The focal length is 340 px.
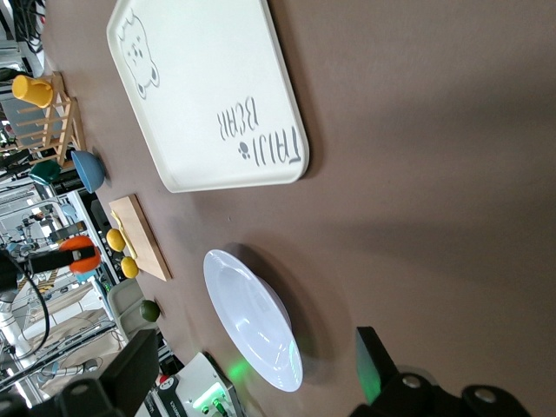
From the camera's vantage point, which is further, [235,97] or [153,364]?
[235,97]

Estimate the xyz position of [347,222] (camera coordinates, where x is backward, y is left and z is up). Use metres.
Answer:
(-0.288, -0.058, -0.011)

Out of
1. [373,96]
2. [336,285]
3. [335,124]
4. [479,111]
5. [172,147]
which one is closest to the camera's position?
[479,111]

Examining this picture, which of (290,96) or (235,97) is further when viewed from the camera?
(235,97)

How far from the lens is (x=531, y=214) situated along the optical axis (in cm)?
17.7

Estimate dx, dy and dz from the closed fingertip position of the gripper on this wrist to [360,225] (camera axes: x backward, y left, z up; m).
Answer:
(-0.115, -0.077, 0.047)

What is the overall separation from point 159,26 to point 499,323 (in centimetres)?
44.8

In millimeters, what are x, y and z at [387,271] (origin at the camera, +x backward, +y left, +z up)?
(-275, -88, -50)

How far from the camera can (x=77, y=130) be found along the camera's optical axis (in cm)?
102.5

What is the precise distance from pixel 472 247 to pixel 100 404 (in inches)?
8.26

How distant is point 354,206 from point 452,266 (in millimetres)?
84

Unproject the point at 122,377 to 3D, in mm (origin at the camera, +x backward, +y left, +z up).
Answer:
(-114, 54, -58)

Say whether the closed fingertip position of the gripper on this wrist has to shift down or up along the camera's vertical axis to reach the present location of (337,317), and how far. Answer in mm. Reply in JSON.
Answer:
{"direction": "down", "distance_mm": 55}

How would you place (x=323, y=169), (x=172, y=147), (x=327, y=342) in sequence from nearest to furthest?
(x=323, y=169) < (x=327, y=342) < (x=172, y=147)

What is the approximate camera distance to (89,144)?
1032 mm

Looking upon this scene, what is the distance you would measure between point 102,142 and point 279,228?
0.718m

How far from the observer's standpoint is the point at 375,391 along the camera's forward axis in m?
0.117

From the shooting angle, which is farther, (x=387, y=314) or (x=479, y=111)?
(x=387, y=314)

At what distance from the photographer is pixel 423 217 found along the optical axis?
0.752 ft

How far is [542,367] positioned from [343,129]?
20.0 centimetres

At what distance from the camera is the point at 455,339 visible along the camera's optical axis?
24.8 centimetres

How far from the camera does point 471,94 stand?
17.7 centimetres

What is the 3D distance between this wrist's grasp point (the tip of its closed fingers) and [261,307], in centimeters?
33.1

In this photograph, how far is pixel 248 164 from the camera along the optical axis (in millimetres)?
369

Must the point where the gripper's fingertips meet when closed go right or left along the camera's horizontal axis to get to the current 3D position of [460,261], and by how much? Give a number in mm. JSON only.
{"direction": "right", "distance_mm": 130}

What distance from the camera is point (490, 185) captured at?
18.8cm

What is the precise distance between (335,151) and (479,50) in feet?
0.392
